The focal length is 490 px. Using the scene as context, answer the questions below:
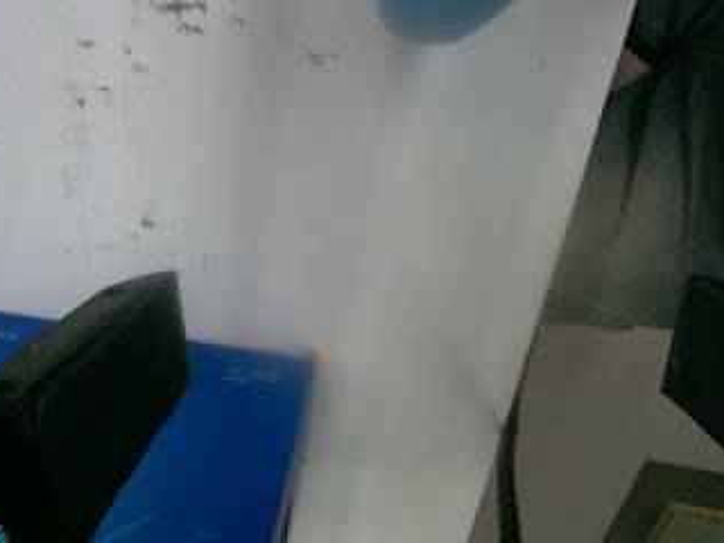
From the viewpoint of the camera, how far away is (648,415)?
1096mm

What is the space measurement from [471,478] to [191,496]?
233 millimetres

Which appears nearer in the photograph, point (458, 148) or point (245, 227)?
point (458, 148)

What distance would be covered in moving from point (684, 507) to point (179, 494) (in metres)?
1.381

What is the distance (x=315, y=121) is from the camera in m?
0.282

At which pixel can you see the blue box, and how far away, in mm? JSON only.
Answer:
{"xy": [202, 453], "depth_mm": 249}

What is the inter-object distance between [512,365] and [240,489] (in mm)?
197

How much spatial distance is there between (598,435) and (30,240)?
3.870 feet

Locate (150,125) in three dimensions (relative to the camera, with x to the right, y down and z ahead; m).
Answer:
(-0.122, -0.085, 0.287)

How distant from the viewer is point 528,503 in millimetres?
1215

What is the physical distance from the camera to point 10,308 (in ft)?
1.109

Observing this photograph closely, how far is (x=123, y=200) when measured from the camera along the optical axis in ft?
1.001

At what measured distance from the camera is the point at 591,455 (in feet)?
3.762

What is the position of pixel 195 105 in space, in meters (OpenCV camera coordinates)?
(-0.095, -0.095, 0.281)

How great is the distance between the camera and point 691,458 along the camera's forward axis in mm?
1138

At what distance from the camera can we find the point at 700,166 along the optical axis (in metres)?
0.379

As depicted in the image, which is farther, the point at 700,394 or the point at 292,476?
the point at 292,476

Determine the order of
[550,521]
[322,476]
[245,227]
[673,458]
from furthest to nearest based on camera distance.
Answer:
[550,521], [673,458], [322,476], [245,227]
